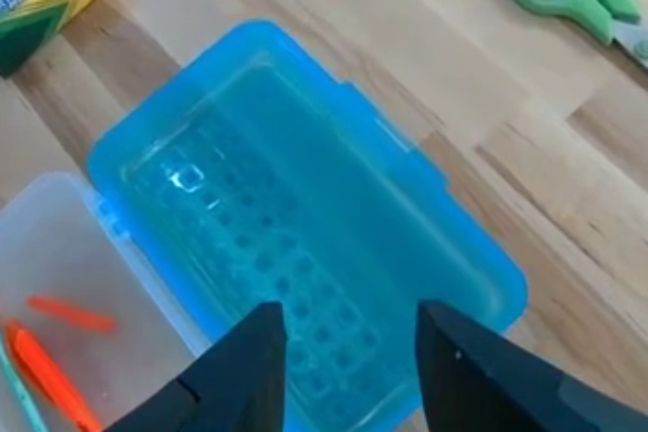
**If the slim green pencil seen at (17, 392) tows the translucent teal lid seen at (300, 250) behind it, which way is the pair heading in the image, left or right?**
left

**Looking from the camera, should the label 'the slim green pencil seen at (17, 392) is on the left of the translucent teal lid seen at (300, 250)' be rejected?**
no

